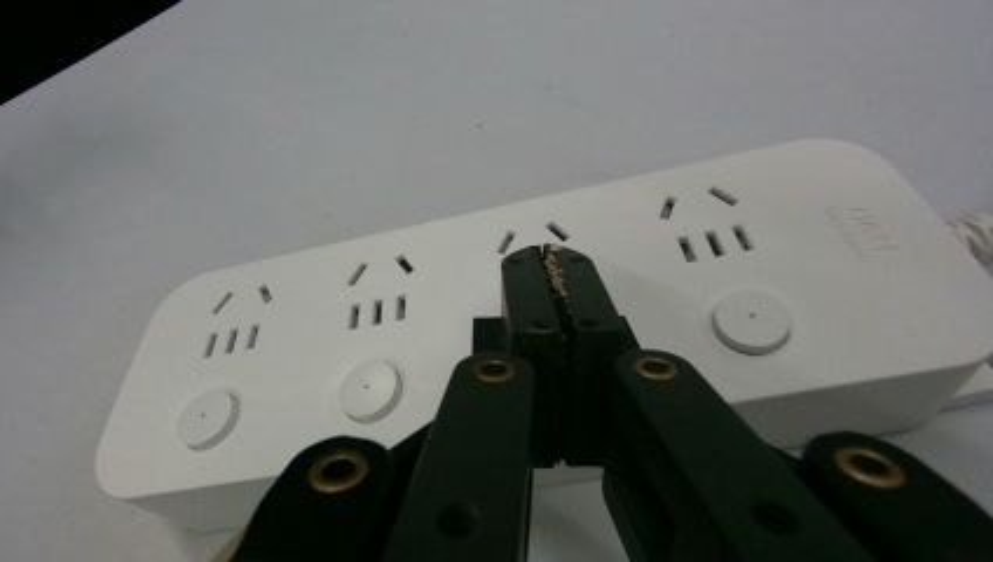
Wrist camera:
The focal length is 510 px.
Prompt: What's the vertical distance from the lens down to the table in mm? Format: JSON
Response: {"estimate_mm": 123}

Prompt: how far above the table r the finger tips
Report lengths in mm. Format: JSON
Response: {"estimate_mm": 33}

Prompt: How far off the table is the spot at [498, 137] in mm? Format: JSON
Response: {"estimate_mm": 0}

